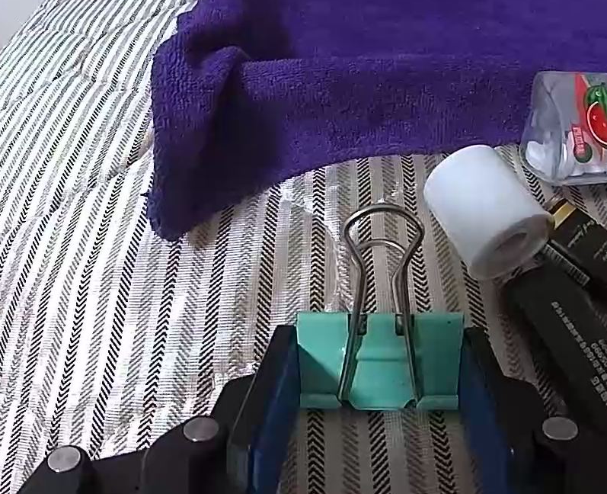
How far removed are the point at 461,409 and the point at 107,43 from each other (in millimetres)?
264

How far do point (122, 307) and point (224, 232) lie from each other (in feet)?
0.138

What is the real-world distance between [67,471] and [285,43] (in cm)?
19.6

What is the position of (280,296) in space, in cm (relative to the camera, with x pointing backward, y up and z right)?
(-13.9, -1.5, -0.7)

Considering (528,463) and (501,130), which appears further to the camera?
(501,130)

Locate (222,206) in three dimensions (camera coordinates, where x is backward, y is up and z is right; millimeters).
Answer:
(-158, 13, -28)

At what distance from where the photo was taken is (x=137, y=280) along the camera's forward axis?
0.147 meters

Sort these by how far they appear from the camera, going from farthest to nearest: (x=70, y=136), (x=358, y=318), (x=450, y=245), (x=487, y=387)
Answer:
(x=70, y=136), (x=450, y=245), (x=358, y=318), (x=487, y=387)

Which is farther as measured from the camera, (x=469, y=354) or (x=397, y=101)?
(x=397, y=101)

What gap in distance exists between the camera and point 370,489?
0.339 feet

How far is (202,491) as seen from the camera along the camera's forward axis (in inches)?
2.65

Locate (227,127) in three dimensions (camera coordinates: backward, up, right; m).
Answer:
(-0.143, 0.037, -0.025)

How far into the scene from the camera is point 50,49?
0.254 metres

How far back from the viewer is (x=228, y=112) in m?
0.141

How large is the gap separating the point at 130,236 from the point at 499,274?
0.122 metres

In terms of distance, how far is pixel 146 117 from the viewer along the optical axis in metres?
0.198

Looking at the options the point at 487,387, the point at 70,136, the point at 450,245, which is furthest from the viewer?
the point at 70,136

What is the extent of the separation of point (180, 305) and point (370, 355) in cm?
6.2

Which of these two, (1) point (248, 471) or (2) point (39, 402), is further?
(2) point (39, 402)

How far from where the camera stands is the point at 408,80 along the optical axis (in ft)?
0.466

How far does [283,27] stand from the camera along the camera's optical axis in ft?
0.706

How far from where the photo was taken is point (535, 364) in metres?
0.116

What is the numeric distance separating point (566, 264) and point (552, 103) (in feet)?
0.169
